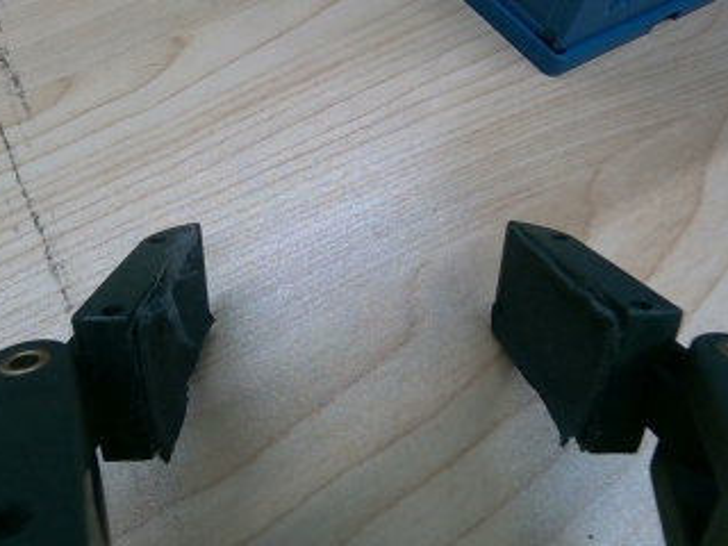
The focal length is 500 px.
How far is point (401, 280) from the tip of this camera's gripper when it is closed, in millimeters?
15

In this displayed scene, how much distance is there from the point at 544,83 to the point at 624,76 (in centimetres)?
2.4

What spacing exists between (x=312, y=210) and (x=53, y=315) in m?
0.062

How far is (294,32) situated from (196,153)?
0.051m

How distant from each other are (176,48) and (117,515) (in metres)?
0.121

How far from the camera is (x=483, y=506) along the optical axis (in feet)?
0.305

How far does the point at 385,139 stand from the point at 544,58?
0.174 feet

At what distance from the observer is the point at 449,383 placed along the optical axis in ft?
0.337

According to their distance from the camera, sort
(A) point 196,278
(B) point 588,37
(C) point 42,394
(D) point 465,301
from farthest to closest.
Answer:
1. (B) point 588,37
2. (D) point 465,301
3. (A) point 196,278
4. (C) point 42,394

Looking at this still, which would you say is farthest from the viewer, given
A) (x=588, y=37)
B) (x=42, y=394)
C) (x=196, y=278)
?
(x=588, y=37)

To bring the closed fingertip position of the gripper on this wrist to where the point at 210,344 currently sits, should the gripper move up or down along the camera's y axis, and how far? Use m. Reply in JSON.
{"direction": "down", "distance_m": 0.020}

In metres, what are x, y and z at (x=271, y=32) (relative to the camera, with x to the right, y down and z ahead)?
(-0.027, -0.071, 0.144)

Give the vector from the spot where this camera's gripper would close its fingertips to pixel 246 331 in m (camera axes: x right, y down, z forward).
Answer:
(-0.020, 0.017, -0.004)

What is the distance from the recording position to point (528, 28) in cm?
14.4

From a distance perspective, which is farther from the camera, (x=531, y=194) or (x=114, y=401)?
(x=531, y=194)

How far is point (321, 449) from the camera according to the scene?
9.5 cm

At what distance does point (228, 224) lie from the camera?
0.376 ft

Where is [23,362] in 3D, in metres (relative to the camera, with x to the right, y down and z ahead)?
(-0.047, 0.012, 0.063)

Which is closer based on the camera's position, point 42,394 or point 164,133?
point 42,394

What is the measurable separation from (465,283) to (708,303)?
0.054m

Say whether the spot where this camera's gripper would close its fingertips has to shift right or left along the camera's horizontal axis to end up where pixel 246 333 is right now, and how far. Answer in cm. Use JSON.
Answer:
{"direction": "left", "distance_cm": 2.0}

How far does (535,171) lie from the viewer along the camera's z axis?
129 millimetres

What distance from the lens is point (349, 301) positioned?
0.109 metres

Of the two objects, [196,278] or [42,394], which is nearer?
[42,394]

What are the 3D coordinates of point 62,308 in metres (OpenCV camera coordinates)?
(-0.065, 0.008, 0.102)

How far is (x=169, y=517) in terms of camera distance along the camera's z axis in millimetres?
87

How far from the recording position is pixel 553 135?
0.135 meters
